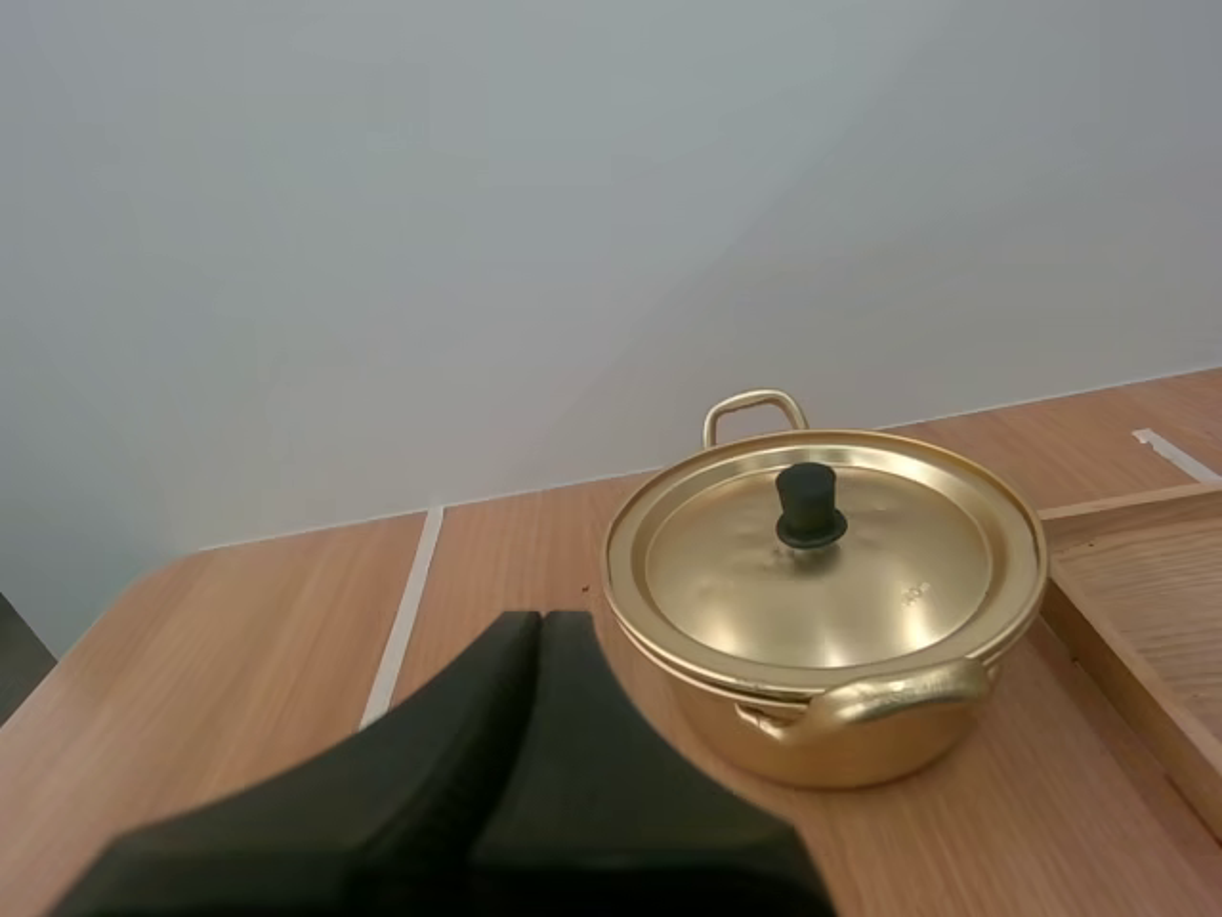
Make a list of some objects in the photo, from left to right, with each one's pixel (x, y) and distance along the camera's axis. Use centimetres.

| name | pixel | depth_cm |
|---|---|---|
| gold metal pot | [827, 608] | 26.1 |
| wooden tray | [1135, 597] | 32.2 |

